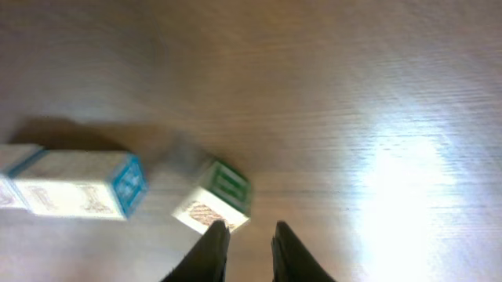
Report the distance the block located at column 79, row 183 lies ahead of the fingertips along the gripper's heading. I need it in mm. 43
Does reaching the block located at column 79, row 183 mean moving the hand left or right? left
